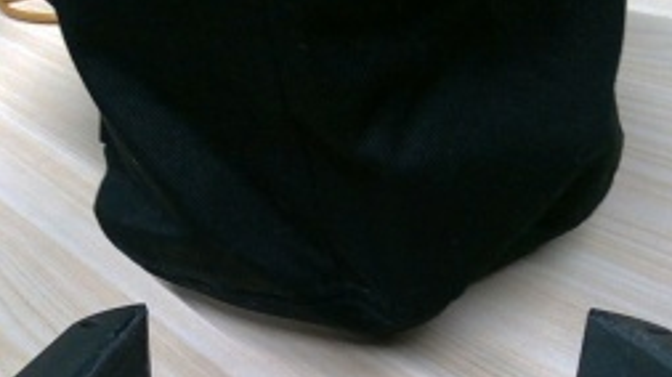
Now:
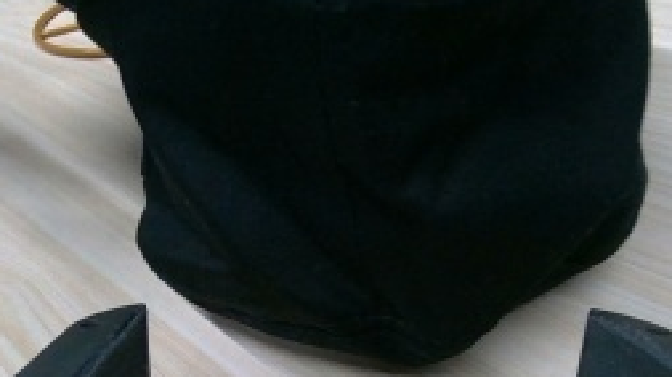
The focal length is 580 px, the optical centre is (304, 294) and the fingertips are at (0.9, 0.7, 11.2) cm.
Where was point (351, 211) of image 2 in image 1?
[307, 170]
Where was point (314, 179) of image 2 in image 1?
[267, 136]
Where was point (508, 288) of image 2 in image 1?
[475, 252]
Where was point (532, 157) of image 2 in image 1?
[496, 114]
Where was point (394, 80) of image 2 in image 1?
[346, 27]
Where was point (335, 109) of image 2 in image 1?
[284, 58]
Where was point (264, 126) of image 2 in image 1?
[211, 78]
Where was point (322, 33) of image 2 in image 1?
out of view
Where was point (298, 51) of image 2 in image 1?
out of view
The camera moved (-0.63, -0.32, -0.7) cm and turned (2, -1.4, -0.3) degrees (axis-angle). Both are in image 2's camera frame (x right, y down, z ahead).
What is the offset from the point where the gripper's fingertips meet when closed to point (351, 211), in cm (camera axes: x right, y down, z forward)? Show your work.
In image 1: (307, 170)
Lens distortion: small
Without the rotation = (307, 170) rotated by (-2, 1.4, 0.3) degrees = (322, 191)
Disparity in x = 322 - 351 = -29 px
Pixels from centre = 322 - 304 = 18 px
Depth = (focal length × move right - pixels from centre × move ahead) / disparity = (580 × (-0.63) - 18 × (-0.7)) / (-29) = (-365.4 - (-12.6)) / (-29) = -352.8 / (-29) = 12.2 cm
Right of the camera = (x - centre x) × depth / focal length = (351 - 304) × 12.2 / 580 = 1.0 cm
Down from the camera = (y - centre y) × depth / focal length = (211 - 294) × 12.2 / 580 = -1.7 cm
From the fingertips = (right, down, depth) - fingertips = (1.0, -1.7, 12.2) - (0.9, 0.7, 11.2) = (0.1, -2.4, 1.0) cm
Between the fingers? no
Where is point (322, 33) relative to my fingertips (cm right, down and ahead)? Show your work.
In image 1: out of view, so can't triangulate
Depth ≈ 10.9 cm
Right of the camera = (x - centre x) × depth / focal length = (322 - 304) × 10.9 / 580 = 0.3 cm
Down from the camera = (y - centre y) × depth / focal length = (33 - 294) × 10.9 / 580 = -4.9 cm
From the fingertips = (right, down, depth) - fingertips = (0.3, -4.9, 10.9) - (0.9, 0.7, 11.2) = (-0.6, -5.6, -0.3) cm
Between the fingers? no
